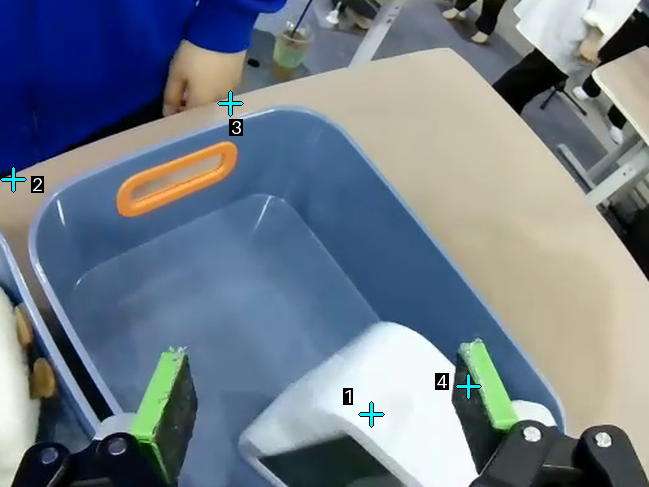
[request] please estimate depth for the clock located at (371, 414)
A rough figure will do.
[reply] Around 6 inches.
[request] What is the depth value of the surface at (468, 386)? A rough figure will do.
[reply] 5 inches from the camera.
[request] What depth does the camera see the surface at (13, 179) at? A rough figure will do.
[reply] Maybe 11 inches.
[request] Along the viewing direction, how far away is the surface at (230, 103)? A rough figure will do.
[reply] I'd say 16 inches.
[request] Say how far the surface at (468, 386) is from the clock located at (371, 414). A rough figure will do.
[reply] Best guess: 2 inches.
